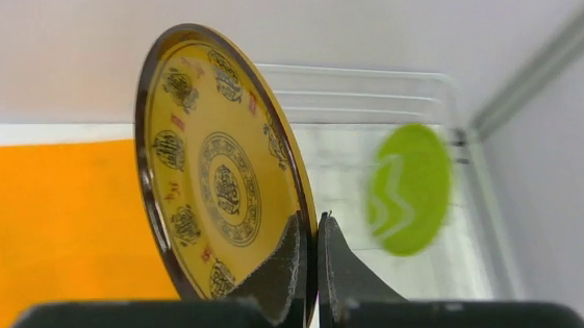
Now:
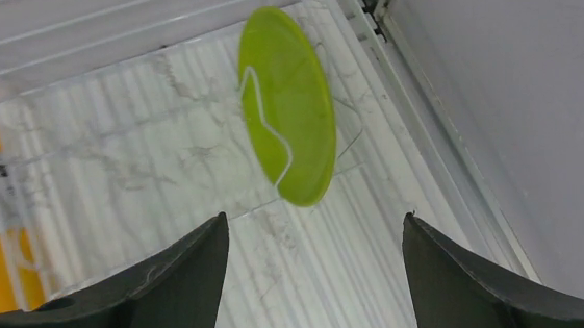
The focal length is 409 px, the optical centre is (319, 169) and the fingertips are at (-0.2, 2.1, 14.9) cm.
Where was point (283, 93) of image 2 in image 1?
[414, 177]
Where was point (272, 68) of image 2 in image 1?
[411, 159]
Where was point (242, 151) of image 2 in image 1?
[359, 208]
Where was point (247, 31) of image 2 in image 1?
[397, 133]
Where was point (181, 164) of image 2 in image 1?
[322, 203]
